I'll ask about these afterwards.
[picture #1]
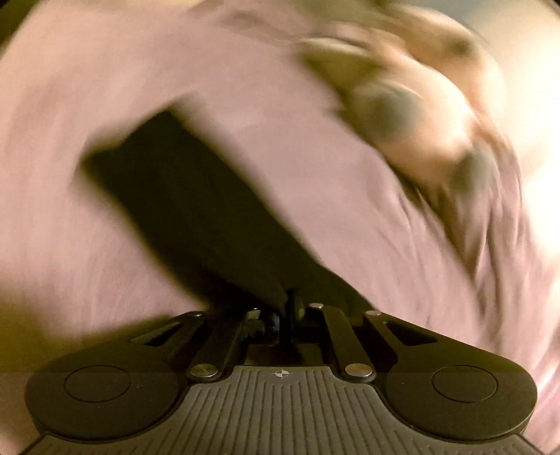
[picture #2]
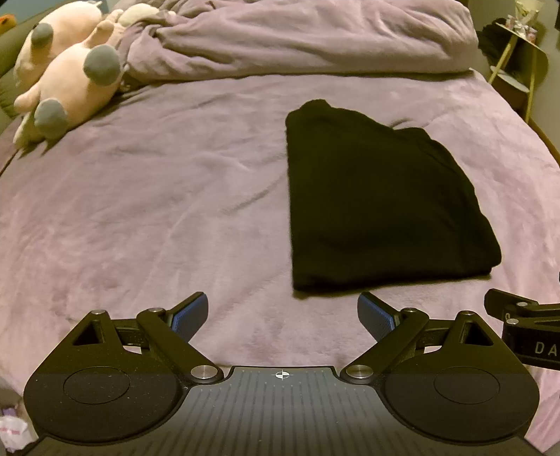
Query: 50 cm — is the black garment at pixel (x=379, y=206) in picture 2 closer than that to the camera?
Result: yes
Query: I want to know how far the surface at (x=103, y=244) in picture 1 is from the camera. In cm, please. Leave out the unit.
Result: 11.4
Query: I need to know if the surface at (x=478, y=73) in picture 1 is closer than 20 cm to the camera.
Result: no
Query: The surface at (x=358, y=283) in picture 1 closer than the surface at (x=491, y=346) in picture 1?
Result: yes
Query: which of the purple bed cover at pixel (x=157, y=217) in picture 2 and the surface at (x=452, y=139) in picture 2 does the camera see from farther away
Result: surface at (x=452, y=139) in picture 2
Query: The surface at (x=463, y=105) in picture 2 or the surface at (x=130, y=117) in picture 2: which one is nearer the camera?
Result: surface at (x=463, y=105) in picture 2
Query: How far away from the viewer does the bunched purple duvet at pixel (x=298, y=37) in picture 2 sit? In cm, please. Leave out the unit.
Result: 48.2
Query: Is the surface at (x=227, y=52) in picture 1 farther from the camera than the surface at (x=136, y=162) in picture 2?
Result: no
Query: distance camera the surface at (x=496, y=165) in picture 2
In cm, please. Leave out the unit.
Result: 32.4
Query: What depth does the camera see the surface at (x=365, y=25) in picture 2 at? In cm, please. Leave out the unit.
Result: 47.6
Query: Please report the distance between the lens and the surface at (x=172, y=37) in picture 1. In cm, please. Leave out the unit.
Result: 24.3
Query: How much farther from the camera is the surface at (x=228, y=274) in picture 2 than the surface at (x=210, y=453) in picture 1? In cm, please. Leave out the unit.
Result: 21.3
